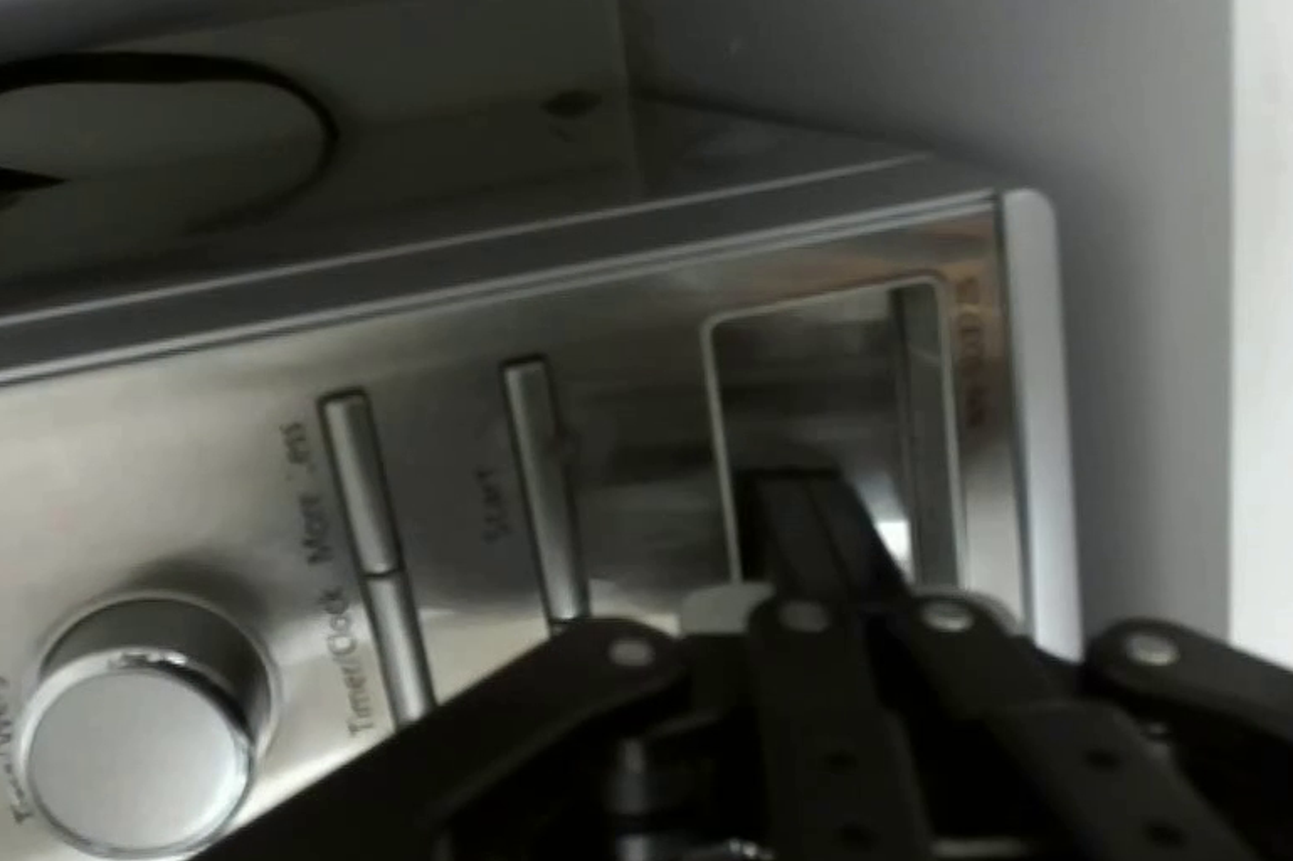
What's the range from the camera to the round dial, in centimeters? approximately 13.0 cm
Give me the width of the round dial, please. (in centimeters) approximately 2.4 cm
